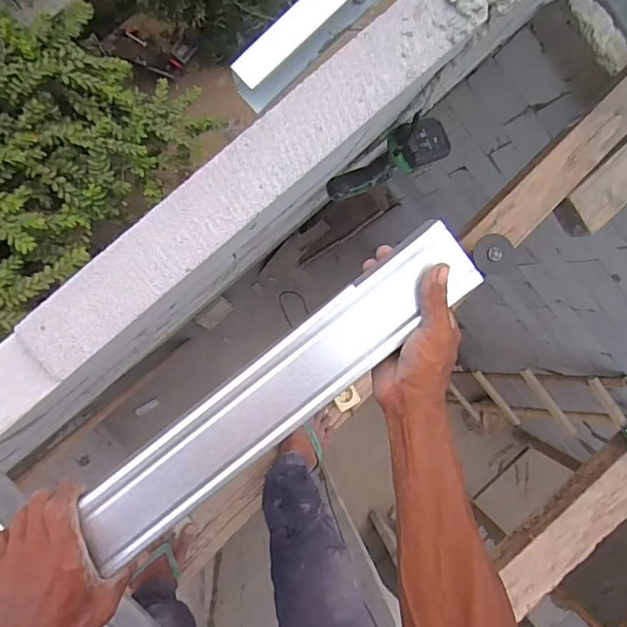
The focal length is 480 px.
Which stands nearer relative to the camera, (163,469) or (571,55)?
(163,469)

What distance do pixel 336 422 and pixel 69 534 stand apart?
73.1cm

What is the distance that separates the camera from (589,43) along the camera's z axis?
1267 millimetres

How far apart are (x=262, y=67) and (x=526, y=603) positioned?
133.3 cm

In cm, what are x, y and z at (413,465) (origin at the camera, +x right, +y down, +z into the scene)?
(8.7, 13.3, 42.5)

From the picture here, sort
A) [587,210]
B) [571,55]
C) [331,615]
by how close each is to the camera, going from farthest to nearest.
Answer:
[571,55]
[587,210]
[331,615]

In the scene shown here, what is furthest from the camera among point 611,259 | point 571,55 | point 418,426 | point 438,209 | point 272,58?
point 438,209

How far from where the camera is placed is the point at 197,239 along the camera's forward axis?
511 millimetres

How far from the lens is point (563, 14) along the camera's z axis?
4.132 ft

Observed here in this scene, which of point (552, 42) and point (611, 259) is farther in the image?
point (611, 259)

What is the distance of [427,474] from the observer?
1.364ft

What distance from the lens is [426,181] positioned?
2.543 metres

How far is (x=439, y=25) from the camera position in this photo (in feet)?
1.632

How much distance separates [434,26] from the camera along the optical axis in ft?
1.630

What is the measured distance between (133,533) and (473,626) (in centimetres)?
30.7

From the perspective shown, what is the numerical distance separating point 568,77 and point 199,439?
1517 mm

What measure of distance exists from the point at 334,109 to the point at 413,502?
1.280 ft

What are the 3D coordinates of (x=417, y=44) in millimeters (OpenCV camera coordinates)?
(109, -282, 498)

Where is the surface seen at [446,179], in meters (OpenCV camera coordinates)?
(0.657, -0.661, 2.363)

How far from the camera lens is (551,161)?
46.35 inches

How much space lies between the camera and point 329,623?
588 millimetres

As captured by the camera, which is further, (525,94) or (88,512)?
(525,94)

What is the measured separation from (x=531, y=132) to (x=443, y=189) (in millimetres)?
757
